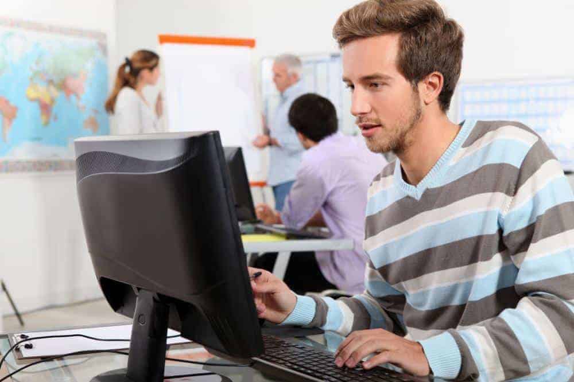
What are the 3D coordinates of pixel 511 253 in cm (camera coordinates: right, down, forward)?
(35, 10, 110)

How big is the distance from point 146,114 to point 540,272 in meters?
4.01

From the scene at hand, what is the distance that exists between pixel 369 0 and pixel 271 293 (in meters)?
0.53

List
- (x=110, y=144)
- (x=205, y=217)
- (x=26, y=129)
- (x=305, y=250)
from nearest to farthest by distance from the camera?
(x=205, y=217)
(x=110, y=144)
(x=305, y=250)
(x=26, y=129)

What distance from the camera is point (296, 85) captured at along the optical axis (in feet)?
17.2

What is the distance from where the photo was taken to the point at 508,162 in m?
1.12

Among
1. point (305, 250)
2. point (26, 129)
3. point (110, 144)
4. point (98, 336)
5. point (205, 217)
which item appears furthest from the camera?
point (26, 129)

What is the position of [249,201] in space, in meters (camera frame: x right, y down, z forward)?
(-0.16, 0.04, 3.09)

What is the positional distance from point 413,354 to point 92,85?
13.7 feet

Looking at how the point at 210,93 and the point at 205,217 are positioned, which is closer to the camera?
the point at 205,217

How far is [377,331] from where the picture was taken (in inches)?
39.7

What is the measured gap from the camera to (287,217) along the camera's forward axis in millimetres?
3354

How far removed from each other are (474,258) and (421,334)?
0.18 meters

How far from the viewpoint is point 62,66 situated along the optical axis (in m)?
4.55

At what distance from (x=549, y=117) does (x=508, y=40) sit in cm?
56

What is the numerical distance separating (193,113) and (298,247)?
87.4 inches

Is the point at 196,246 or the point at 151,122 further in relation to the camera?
the point at 151,122

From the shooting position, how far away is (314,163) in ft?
10.6

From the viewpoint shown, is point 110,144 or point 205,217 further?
point 110,144

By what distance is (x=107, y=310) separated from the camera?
4438mm

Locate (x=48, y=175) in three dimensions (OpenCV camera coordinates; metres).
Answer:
(-1.51, -0.10, 4.54)

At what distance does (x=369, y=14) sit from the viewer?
3.85 feet

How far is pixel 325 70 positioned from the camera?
5.31 meters
